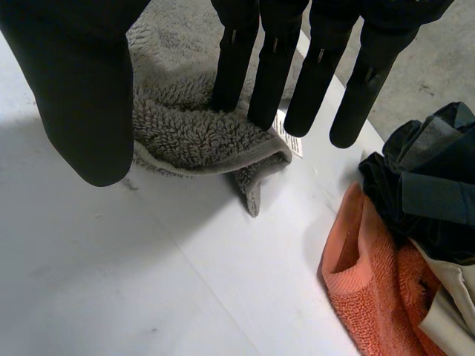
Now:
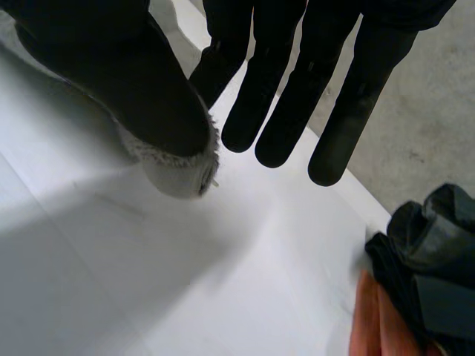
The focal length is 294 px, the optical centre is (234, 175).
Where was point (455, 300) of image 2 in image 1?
[435, 188]
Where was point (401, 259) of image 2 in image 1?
[392, 170]
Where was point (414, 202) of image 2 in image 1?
[414, 121]
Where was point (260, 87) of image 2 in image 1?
moved
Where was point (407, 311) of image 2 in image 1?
[389, 214]
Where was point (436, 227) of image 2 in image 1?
[432, 126]
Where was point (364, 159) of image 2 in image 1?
hidden
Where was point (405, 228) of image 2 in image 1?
[401, 145]
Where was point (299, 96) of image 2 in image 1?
moved
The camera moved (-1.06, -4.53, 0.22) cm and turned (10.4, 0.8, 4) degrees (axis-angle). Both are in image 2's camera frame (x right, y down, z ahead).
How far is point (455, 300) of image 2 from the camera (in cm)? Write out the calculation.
In image 1: (435, 188)
Lens distortion: small
Without the rotation = (435, 188) rotated by (-10.4, -0.8, -4) degrees = (435, 228)
Disparity in y = 228 - 300 = -72 px
Pixels from centre = 228 - 175 = 53 px
Depth = (focal length · move down - pixels from centre · move ahead) / disparity = (294 · (-4.53) - 53 · 0.22) / (-72) = (-1331.82 - 11.66) / (-72) = -1343.48 / (-72) = 18.7 cm
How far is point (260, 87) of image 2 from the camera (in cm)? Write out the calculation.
In image 1: it moved, so can't triangulate
Depth ≈ 13.4 cm
